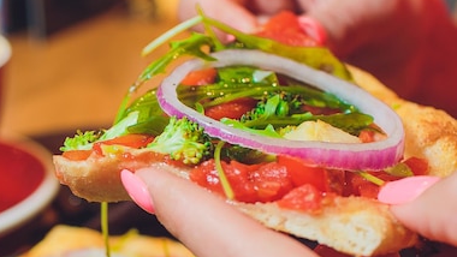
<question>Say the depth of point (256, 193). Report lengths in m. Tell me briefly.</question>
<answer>Around 0.330 m.</answer>
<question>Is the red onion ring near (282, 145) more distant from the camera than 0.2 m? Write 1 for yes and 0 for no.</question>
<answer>1</answer>
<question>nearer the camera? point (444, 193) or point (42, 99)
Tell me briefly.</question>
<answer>That's point (444, 193).</answer>
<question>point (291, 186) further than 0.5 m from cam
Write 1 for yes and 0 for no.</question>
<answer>0</answer>
